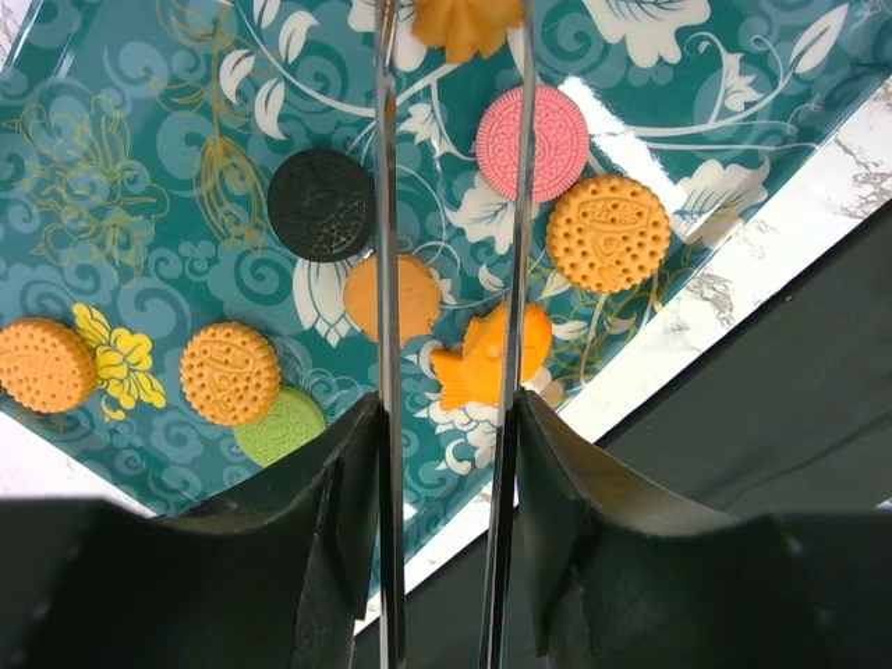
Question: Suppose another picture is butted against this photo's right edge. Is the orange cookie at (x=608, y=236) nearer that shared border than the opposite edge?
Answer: yes

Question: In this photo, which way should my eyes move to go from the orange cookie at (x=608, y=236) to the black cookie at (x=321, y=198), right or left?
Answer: left

